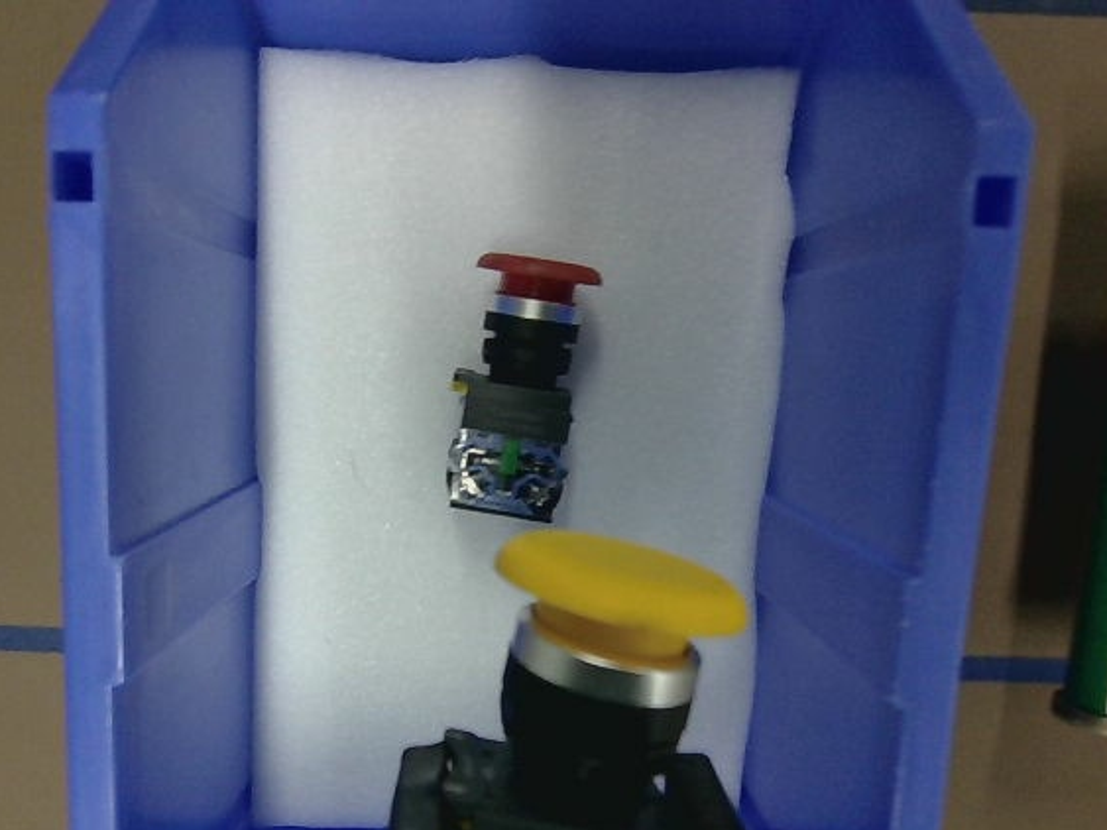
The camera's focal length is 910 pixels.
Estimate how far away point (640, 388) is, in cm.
30.5
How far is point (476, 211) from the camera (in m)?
0.297
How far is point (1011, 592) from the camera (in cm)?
33.9
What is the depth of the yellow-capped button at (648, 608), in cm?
15.2
